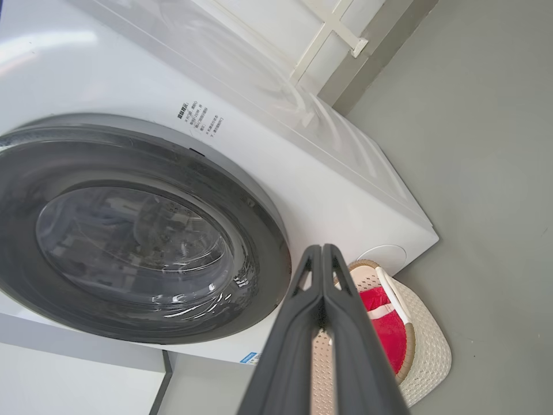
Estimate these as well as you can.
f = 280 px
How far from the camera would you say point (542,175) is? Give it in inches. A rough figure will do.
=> 15 in
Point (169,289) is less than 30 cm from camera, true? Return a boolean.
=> false
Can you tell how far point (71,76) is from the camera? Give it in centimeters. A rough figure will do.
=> 31 cm
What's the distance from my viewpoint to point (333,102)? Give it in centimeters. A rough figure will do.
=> 103 cm
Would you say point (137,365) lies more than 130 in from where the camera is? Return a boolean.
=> false
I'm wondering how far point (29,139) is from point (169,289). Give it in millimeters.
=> 350 mm
